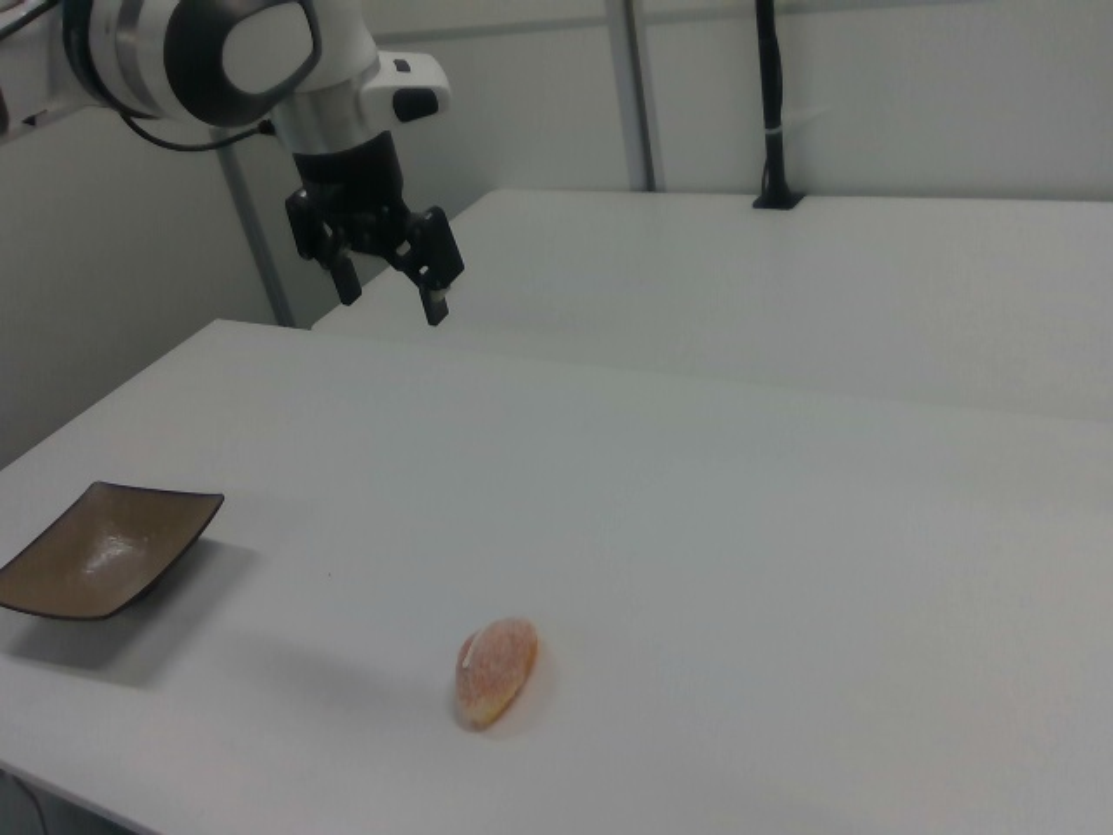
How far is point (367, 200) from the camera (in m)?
0.790
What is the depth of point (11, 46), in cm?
64.3
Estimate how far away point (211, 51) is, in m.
0.623
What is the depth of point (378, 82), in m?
0.740
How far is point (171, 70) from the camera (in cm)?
62.4
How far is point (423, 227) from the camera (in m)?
0.795
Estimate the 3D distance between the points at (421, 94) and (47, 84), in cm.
24.3
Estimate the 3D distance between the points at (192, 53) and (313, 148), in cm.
13.9
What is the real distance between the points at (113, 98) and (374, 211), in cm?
20.2
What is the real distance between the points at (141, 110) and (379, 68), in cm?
16.9
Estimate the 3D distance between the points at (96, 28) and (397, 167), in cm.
23.1
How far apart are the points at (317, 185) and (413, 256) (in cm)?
9.4
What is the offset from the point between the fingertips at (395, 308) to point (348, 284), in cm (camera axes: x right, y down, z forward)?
-4.1, -2.2, 0.8
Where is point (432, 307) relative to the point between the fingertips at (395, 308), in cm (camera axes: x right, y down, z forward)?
3.6, 0.3, -3.9
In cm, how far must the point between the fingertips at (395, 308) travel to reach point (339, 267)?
5.8
